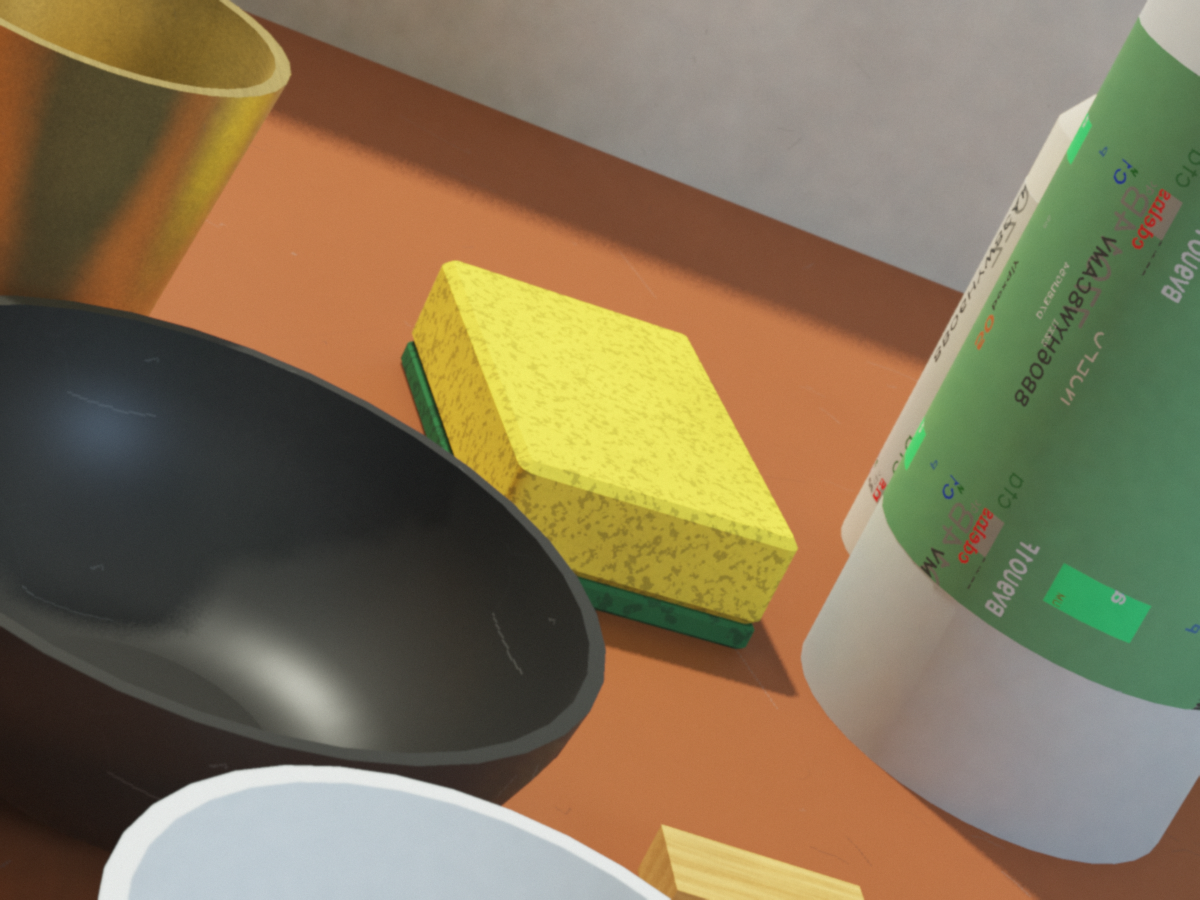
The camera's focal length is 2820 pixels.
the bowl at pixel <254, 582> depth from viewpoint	20.0 inches
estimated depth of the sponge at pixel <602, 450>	23.4 inches
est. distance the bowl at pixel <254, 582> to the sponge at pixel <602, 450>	4.3 inches
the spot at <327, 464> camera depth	20.2 inches
